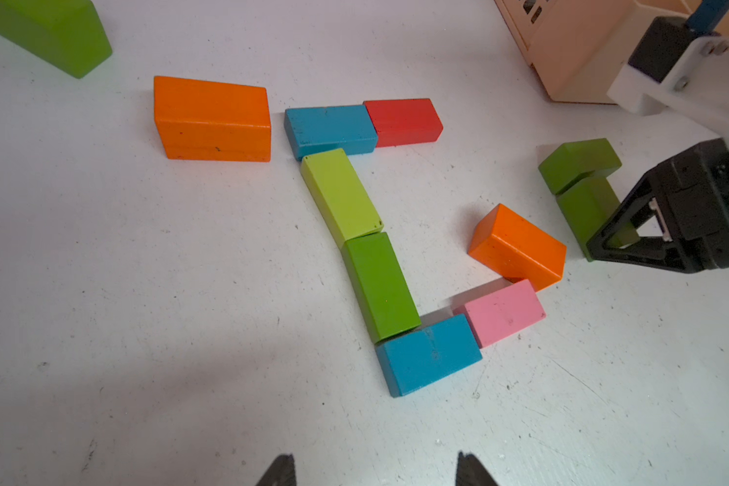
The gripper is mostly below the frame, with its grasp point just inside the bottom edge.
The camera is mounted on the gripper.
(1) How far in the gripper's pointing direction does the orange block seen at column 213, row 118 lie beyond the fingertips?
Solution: About 5.5 inches.
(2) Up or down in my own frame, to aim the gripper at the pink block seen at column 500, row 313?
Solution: Down.
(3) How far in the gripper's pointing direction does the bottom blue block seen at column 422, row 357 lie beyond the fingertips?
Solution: About 3.5 inches.
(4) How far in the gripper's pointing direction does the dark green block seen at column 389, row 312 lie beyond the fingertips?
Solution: About 4.1 inches.
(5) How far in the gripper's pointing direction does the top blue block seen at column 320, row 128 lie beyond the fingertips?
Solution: About 7.1 inches.
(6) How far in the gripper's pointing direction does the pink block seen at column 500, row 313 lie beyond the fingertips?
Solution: About 4.8 inches.
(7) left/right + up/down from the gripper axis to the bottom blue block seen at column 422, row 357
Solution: Right: 1.1 inches, down: 1.2 inches.
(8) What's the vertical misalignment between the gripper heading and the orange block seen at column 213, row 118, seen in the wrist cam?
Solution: Up: 3.3 inches.
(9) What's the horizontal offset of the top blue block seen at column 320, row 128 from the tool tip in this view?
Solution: Left: 1.4 inches.
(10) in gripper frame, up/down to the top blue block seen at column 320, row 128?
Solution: Up: 3.1 inches.
